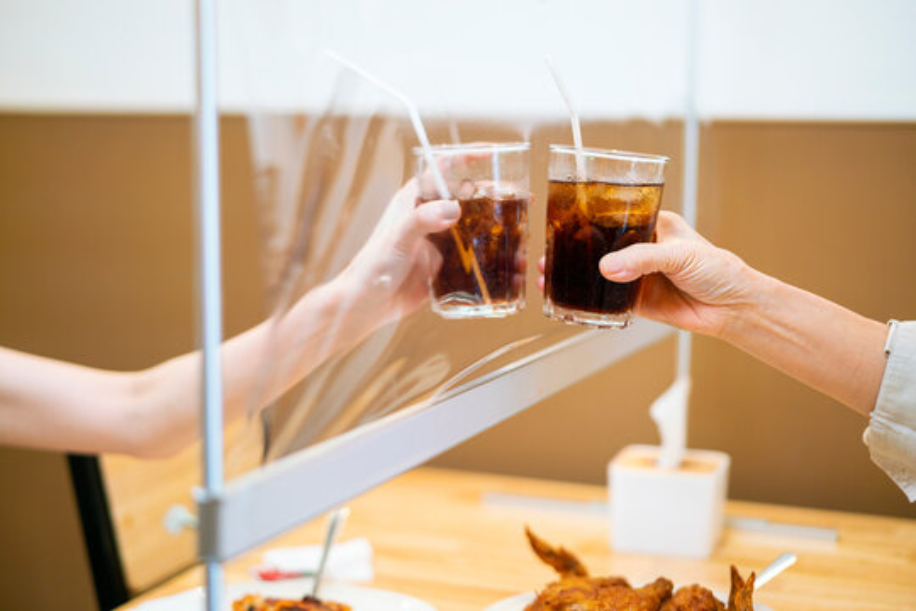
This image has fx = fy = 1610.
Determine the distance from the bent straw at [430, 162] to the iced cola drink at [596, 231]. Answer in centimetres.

13.8 cm.

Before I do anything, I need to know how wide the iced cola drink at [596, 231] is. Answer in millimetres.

72 mm.

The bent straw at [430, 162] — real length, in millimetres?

195 mm.

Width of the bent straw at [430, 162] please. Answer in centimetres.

0.5 cm.

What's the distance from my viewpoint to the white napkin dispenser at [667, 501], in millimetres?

1497 mm.

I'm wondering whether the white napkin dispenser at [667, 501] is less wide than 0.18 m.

Yes.

